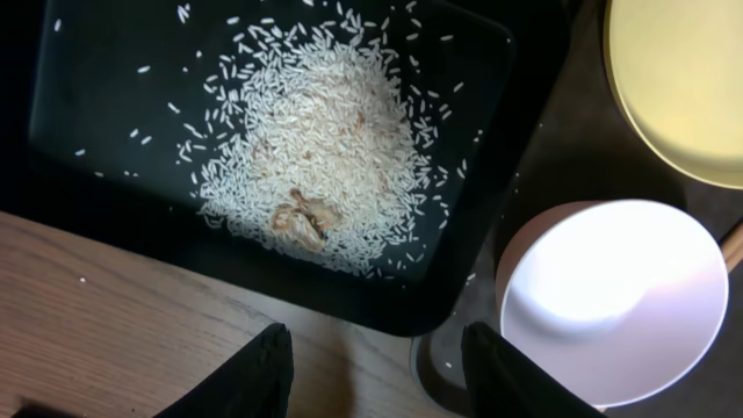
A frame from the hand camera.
Operator: By how much, and which way, is the white bowl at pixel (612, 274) off to the side of the gripper? A rough figure will do. Spell it out.
Robot: Fifteen centimetres right.
Operator: Compute the distance along the gripper's forward axis from the finger tips to the white bowl. A rough figure will do. Spell it out.
Robot: Thirteen centimetres.
